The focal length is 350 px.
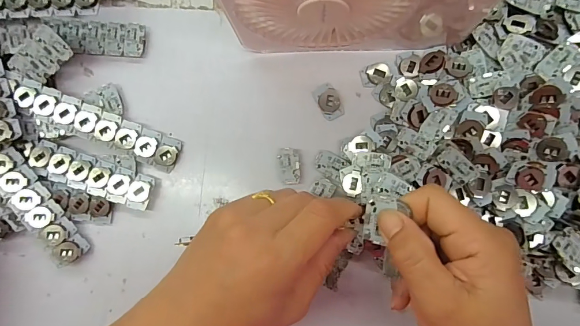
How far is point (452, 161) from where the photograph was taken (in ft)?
0.887

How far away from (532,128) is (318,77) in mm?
168

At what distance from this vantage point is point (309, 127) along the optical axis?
0.300m

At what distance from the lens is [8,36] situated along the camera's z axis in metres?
0.304

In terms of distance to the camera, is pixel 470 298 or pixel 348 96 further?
pixel 348 96

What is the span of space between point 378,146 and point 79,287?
0.922 feet

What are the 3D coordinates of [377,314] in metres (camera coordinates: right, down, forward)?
(0.070, 0.123, 0.285)

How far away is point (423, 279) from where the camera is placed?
18.5 centimetres

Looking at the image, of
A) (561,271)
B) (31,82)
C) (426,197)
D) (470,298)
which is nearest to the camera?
(470,298)

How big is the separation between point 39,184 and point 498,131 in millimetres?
377

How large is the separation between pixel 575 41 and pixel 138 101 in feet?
1.175

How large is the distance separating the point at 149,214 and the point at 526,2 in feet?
1.158

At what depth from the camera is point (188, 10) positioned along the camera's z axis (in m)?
0.318

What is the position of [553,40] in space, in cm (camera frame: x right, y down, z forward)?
(20.3, -9.4, 27.4)

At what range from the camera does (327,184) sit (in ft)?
0.951

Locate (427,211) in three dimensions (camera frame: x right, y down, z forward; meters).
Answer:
(0.080, 0.028, 0.204)

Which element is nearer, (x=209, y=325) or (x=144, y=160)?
(x=209, y=325)

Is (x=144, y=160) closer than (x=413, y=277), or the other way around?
(x=413, y=277)

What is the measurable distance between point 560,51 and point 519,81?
3.5 cm

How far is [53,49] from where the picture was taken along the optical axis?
11.65 inches

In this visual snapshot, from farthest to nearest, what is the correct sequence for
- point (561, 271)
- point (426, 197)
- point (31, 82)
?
point (31, 82), point (561, 271), point (426, 197)

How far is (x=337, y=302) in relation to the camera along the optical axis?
28.9 centimetres

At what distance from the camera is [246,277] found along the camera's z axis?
7.20 inches
